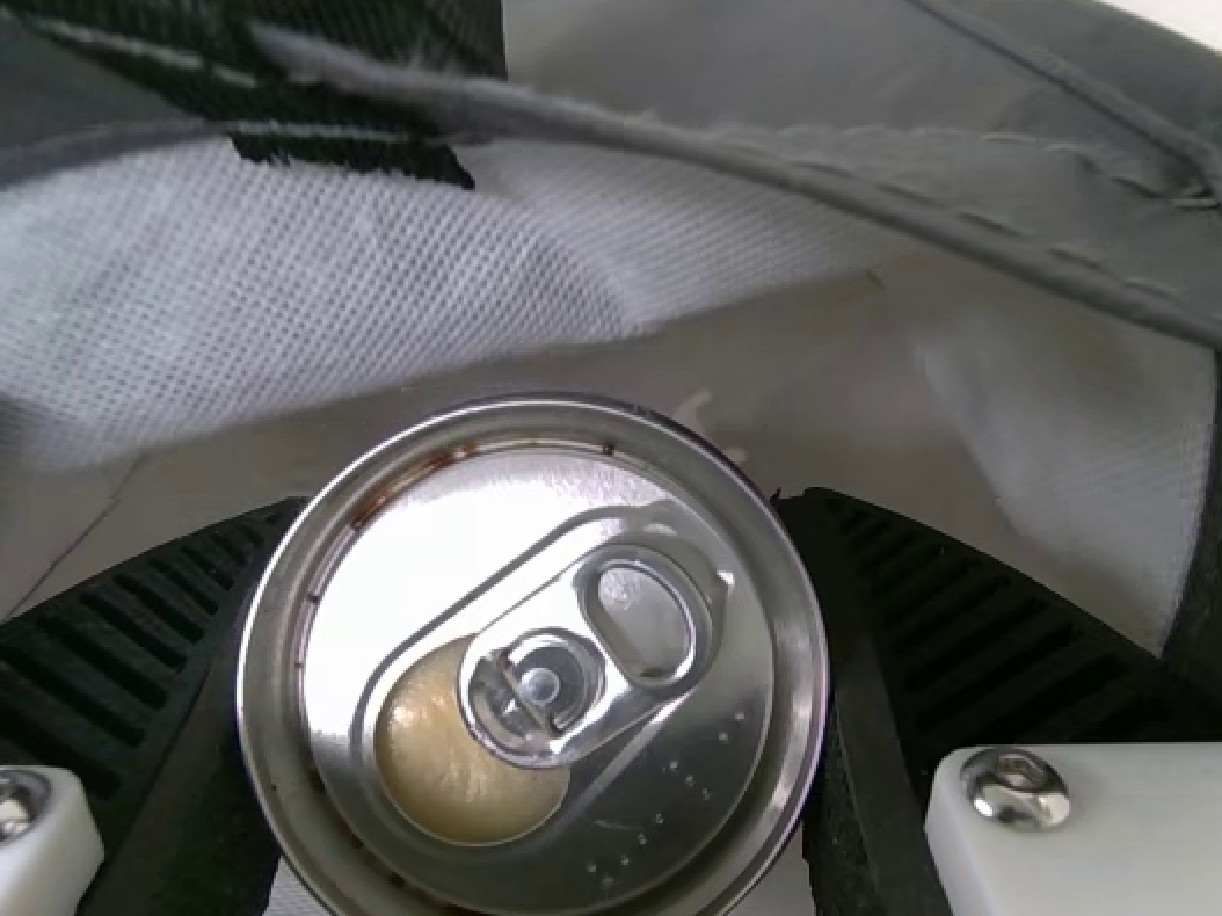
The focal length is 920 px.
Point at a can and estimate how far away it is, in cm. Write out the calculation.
Pixel: (578, 833)
Opposite edges: (251, 767), (818, 615)
Size in the image = √((818 − 251)² + (767 − 615)²) = 587 px
Real size ≈ 5.3 cm
Distance = focal length × real size ÷ size in the image = 920 × 5.3 ÷ 587 = 8.3 cm
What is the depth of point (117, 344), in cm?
10.8
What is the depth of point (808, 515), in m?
0.106
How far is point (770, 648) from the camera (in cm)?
8.5
